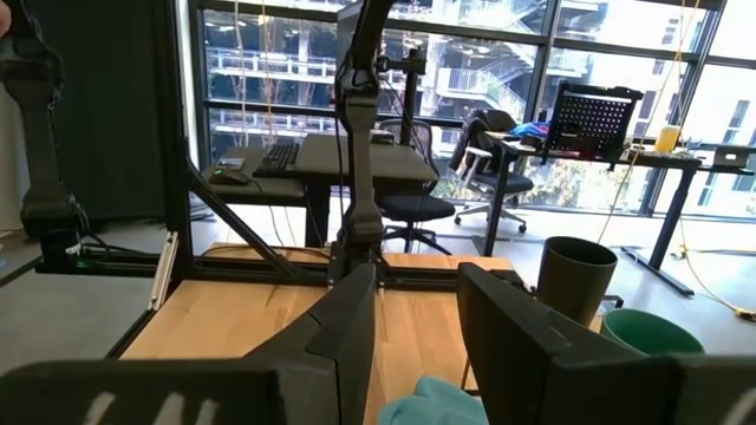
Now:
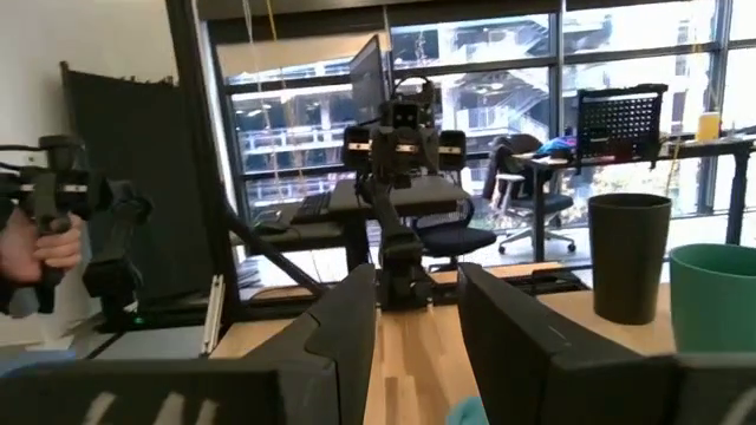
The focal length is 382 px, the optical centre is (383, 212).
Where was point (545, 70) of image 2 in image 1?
[534, 47]
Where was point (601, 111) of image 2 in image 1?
[577, 107]
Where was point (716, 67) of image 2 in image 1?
[690, 78]
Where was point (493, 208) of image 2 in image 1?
[457, 178]
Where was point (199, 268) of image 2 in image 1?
[149, 193]
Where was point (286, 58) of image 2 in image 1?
out of view
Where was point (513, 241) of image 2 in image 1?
[469, 213]
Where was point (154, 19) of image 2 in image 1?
out of view
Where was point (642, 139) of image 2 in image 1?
[607, 141]
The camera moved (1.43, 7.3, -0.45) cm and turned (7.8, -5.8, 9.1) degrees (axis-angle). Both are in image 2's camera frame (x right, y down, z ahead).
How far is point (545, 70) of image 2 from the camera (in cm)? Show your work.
Same point in image 1: (534, 47)
Lens distortion: small
Without the rotation = (534, 47) rotated by (-7.8, 5.8, -9.1) degrees = (547, 76)
Disparity in y = 76 − 70 = 6 px, too small to triangulate
Depth ≈ 389.7 cm
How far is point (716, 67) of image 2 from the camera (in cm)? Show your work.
Same point in image 1: (690, 78)
Lens distortion: small
Without the rotation = (690, 78) rotated by (-7.8, 5.8, -9.1) degrees = (719, 74)
Disparity in y = 74 − 67 = 7 px, too small to triangulate
Depth ≈ 392.8 cm
